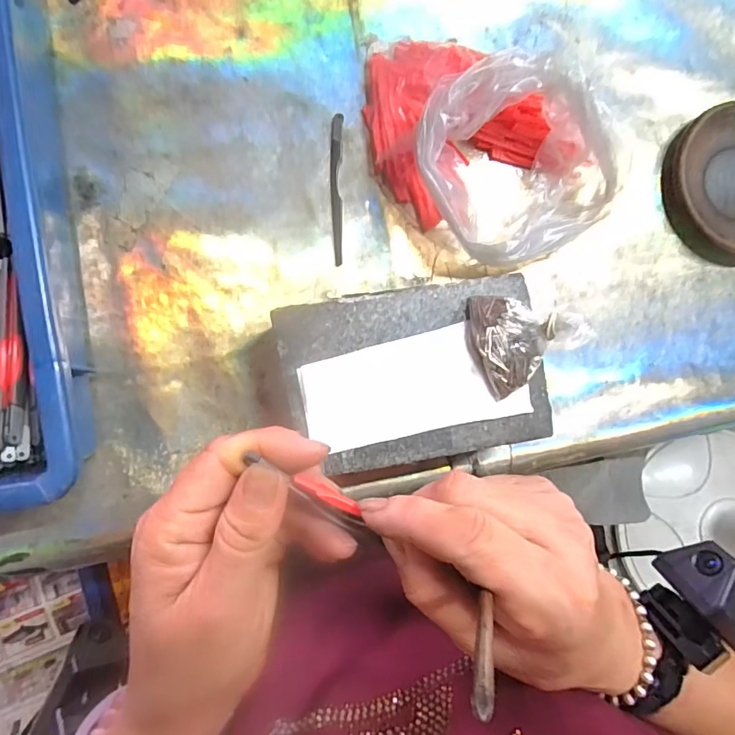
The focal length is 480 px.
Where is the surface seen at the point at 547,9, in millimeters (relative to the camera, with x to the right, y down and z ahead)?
(134, -267, 354)

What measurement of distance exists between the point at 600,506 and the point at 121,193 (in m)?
0.442

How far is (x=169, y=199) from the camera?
314 millimetres

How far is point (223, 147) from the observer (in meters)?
0.321

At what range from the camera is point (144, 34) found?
0.315 m

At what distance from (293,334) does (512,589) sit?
165 millimetres

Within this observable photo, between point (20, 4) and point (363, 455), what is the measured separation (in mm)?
352

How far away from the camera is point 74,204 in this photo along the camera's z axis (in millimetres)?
305

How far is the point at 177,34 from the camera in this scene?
1.042 feet

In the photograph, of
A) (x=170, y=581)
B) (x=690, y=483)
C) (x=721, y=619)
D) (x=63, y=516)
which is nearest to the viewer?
(x=170, y=581)

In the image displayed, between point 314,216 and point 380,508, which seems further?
point 314,216

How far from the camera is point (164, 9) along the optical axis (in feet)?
1.044

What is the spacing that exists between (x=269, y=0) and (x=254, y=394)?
272mm

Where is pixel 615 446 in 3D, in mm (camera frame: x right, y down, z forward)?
(184, 58, 353)

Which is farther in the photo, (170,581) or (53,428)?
(53,428)

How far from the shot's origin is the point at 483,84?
28.1 cm

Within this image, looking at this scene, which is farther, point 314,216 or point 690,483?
point 690,483

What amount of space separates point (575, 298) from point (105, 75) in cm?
35.5

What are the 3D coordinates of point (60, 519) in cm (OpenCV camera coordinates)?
(-19.3, 9.5, 30.1)

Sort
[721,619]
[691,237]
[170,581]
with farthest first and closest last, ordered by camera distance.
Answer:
[691,237] > [721,619] > [170,581]

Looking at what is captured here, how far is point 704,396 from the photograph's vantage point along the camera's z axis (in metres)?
0.361

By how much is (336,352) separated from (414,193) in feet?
0.447

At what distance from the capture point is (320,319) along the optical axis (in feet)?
0.874
